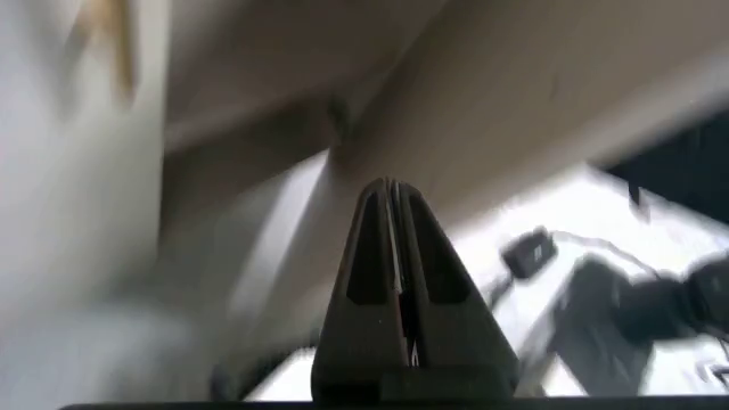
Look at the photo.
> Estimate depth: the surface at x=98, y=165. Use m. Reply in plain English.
The photo places the surface at x=98, y=165 at a depth of 0.282 m.
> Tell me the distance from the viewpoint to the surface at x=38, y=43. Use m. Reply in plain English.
The surface at x=38, y=43 lies at roughly 0.172 m from the camera.
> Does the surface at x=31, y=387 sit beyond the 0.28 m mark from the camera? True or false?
true
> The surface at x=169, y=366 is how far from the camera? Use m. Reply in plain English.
Relative to the camera, the surface at x=169, y=366 sits at a depth of 0.616 m.
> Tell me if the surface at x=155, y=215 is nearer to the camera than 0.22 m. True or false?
false
